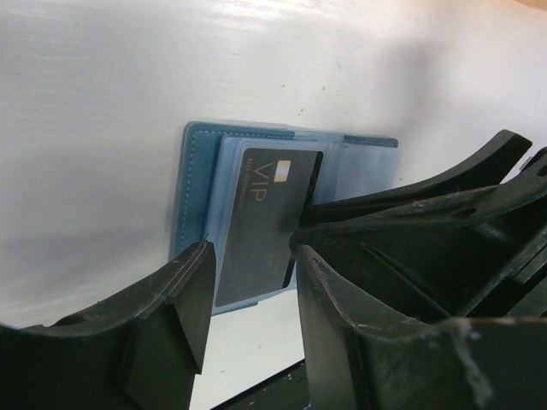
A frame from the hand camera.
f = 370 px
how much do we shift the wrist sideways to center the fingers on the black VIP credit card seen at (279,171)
Right: 1.1 centimeters.
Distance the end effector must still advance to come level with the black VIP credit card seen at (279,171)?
5.0 centimeters.
